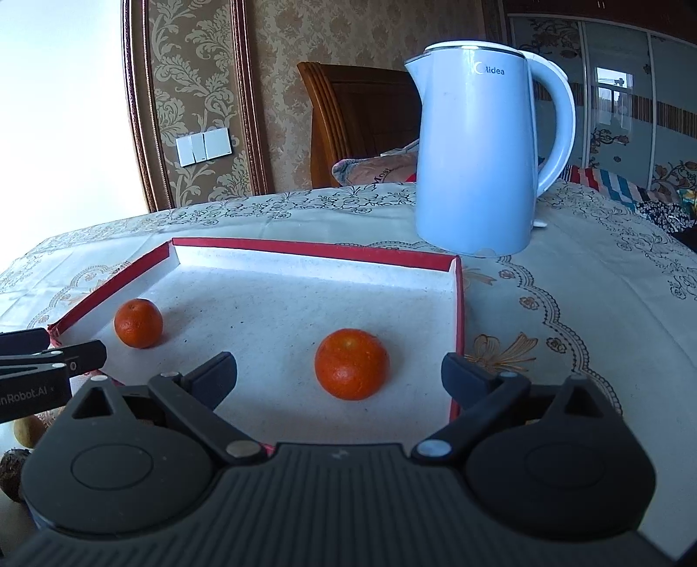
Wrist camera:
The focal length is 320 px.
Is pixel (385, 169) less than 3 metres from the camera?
yes
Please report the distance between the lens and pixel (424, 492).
From the viewpoint of this photo, pixel (424, 492) is 0.044 metres away.
